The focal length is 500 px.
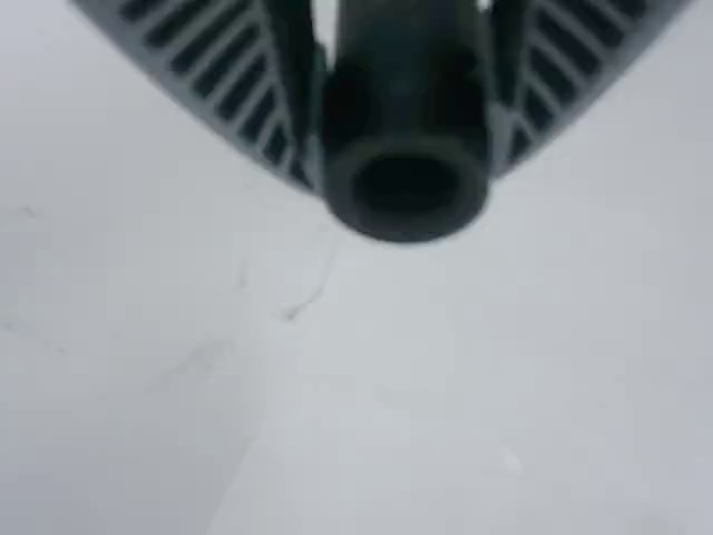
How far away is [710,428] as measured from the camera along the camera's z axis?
20.7 centimetres

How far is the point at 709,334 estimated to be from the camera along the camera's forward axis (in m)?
0.18

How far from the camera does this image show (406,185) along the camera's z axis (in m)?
0.09
